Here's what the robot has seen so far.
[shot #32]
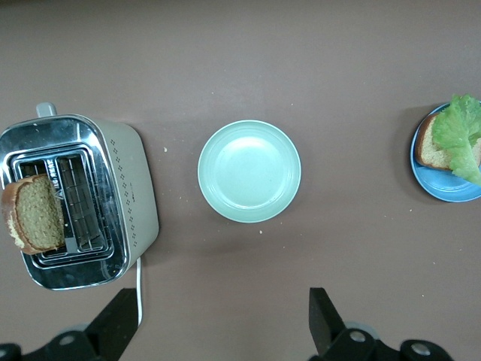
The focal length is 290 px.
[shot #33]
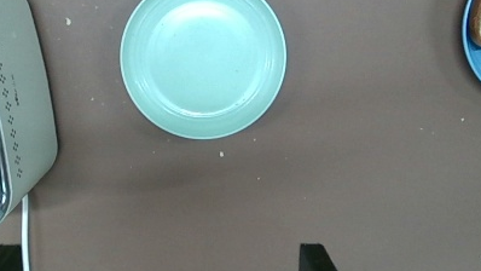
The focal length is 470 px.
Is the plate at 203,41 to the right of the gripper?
yes
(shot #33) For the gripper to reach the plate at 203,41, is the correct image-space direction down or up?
up
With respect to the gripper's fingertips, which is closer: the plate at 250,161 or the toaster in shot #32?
the toaster
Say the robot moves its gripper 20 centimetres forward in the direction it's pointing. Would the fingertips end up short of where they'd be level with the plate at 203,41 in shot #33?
yes
